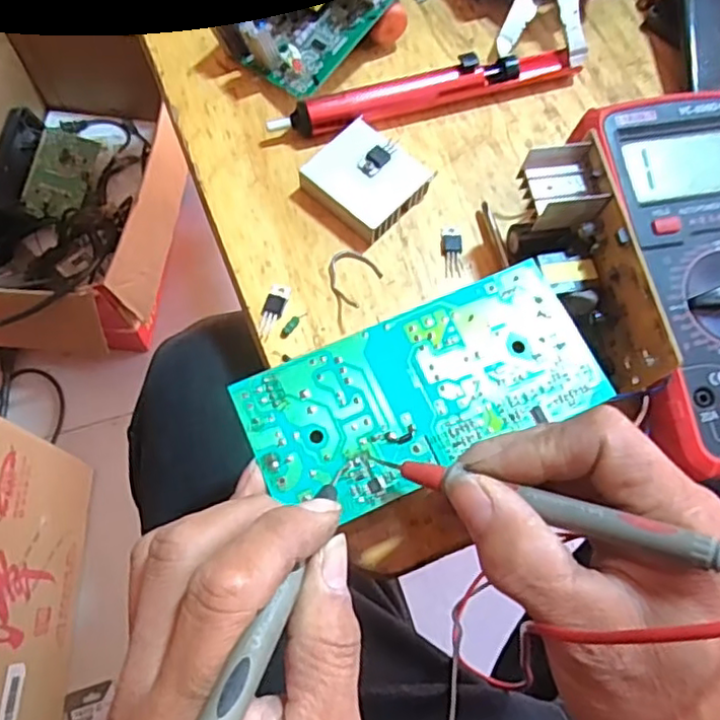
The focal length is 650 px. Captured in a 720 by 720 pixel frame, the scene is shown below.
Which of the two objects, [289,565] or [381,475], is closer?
[289,565]

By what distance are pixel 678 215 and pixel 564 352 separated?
0.09 meters

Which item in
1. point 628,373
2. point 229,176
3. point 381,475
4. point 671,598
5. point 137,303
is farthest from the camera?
point 137,303

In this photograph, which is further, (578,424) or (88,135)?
(88,135)

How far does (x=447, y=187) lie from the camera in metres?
0.36

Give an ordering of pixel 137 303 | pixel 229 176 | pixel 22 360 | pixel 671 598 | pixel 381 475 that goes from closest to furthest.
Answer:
pixel 671 598 < pixel 381 475 < pixel 229 176 < pixel 137 303 < pixel 22 360

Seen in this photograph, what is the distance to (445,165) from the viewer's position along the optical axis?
36.3 centimetres

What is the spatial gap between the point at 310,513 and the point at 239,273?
0.17 m

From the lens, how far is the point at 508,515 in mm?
208

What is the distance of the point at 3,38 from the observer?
0.84m

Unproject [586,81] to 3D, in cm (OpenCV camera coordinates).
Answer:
(13.5, -16.6, 38.5)

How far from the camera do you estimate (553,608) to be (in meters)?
0.20

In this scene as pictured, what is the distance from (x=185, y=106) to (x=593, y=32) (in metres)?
0.25

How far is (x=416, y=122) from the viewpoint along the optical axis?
37.2 centimetres

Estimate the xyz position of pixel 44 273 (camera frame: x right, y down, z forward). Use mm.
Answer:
(-422, -116, 864)

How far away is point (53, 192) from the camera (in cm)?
90.2

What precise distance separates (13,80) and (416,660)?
0.91m

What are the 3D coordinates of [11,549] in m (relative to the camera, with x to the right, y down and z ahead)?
(-0.330, 0.179, 0.612)

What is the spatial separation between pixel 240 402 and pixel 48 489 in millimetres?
519

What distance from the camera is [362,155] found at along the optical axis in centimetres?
34.2

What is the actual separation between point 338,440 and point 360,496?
0.081 ft

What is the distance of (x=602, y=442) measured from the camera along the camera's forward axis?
209mm

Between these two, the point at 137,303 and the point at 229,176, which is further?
the point at 137,303
